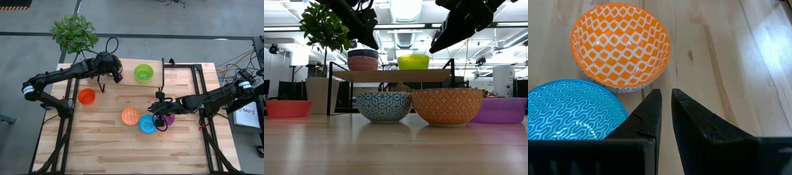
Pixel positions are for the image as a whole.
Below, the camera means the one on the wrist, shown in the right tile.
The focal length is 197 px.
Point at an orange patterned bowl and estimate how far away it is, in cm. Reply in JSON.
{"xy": [620, 45], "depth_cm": 27.7}
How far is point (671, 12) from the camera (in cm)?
35.0
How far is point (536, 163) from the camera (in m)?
0.03
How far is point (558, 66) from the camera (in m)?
0.26
